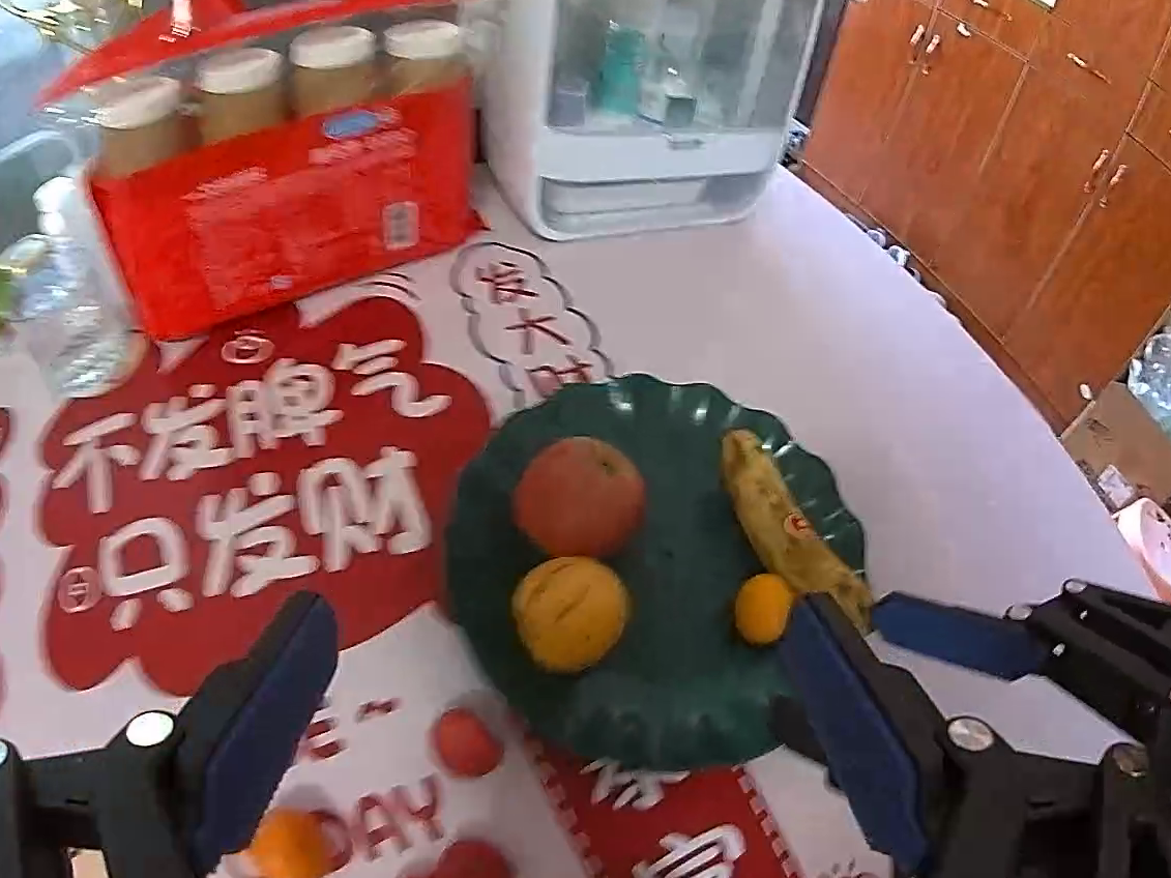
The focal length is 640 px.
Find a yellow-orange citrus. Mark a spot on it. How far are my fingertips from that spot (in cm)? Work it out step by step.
Where the fingertips would meet: pixel (551, 596), depth ~ 13.1 cm
Yellow-orange citrus: pixel (571, 612), depth ~ 27.3 cm
Ahead = object depth - fingertip depth = 27.3 - 13.1 = 14.2 cm
Right of the fingertips ~ 0.8 cm
Down from the fingertips ~ 4.5 cm
Straight-line distance = sqrt(ahead**2 + right**2 + down**2) = sqrt(14.2**2 + 0.8**2 + 4.5**2) = 14.9 cm
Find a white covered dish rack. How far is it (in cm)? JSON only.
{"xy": [651, 82], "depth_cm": 43.2}
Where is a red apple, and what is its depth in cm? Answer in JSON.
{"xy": [579, 496], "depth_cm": 30.7}
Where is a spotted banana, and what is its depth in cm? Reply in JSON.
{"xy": [786, 527], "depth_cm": 32.9}
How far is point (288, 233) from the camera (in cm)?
40.3
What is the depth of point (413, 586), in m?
0.330
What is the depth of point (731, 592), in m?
0.335
